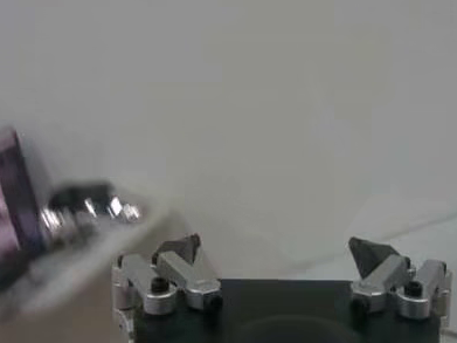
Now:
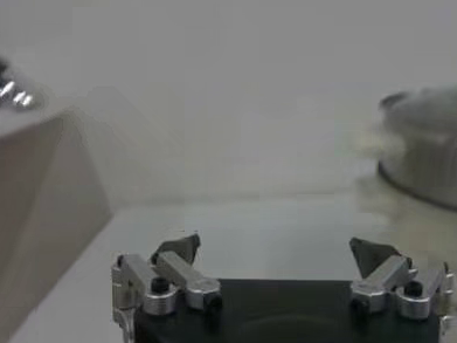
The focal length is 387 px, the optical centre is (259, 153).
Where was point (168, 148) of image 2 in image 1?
[274, 218]
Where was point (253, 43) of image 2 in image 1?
[325, 90]
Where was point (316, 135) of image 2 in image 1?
[422, 159]
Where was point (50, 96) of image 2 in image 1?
[154, 204]
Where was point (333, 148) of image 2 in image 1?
[446, 166]
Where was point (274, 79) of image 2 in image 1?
[357, 116]
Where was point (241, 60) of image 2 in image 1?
[318, 110]
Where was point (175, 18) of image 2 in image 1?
[244, 93]
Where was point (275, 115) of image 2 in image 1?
[371, 152]
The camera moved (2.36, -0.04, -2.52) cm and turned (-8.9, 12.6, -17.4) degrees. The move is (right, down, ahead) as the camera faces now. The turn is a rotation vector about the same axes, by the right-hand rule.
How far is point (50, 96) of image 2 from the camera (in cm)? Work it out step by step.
Same point in image 1: (154, 204)
Lens distortion: small
Without the rotation = (154, 204) rotated by (8.9, -12.6, 17.4) degrees = (54, 96)
Shift in x = 54 - 50 = 4 px, too small to triangulate
Estimated depth ≈ 70.8 cm
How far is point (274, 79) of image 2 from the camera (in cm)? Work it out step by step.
Same point in image 1: (357, 116)
Lens distortion: small
Without the rotation = (357, 116) rotated by (8.9, -12.6, 17.4) degrees = (288, 75)
Shift in x = 288 - 274 = 14 px
Pixels from centre = 288 - 259 = 29 px
Depth = (focal length × move right - pixels from centre × move ahead) / shift = (387 × 2.36 - 29 × (-2.52)) / 14 = (913.32 - (-73.08)) / 14 = 986.4 / 14 = 70.5 cm
